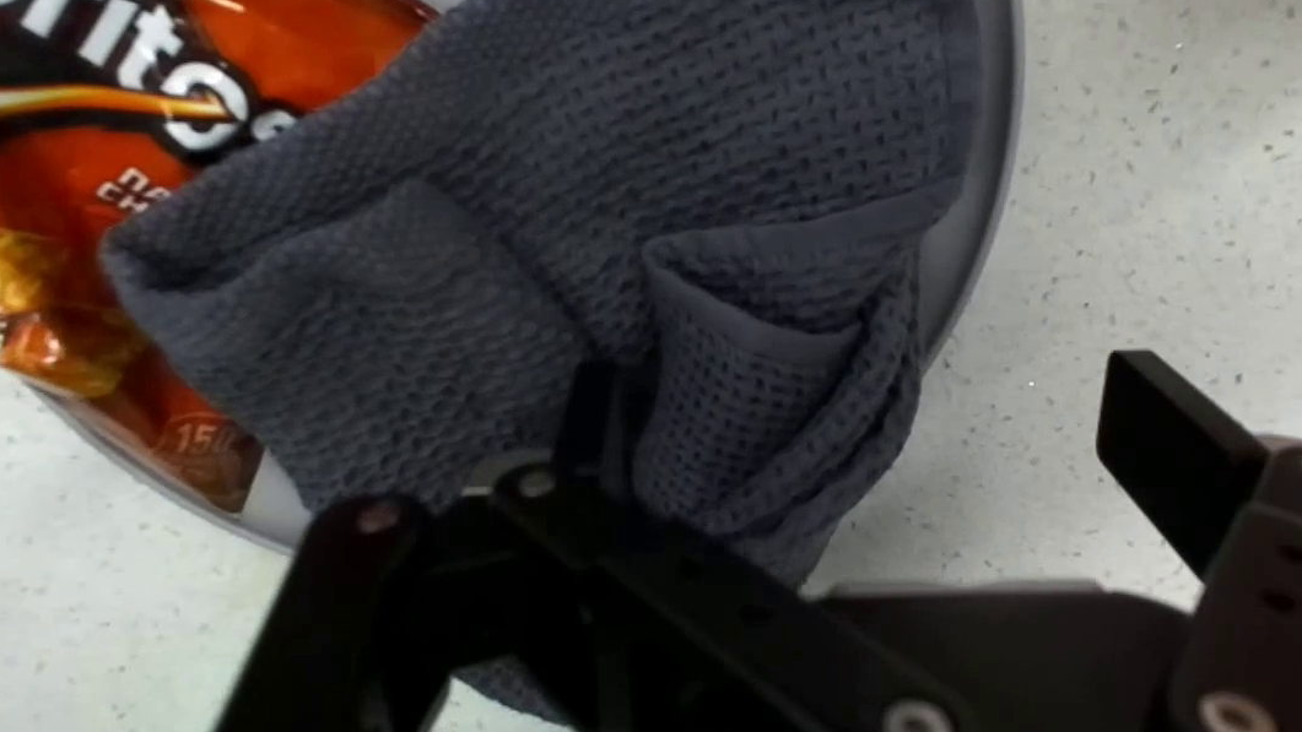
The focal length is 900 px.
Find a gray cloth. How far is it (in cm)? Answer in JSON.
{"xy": [632, 179], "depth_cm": 18.9}
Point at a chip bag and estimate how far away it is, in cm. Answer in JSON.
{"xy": [136, 22], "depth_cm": 15.8}
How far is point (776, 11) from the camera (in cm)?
17.4
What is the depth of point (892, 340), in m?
0.19
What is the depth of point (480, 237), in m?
0.18
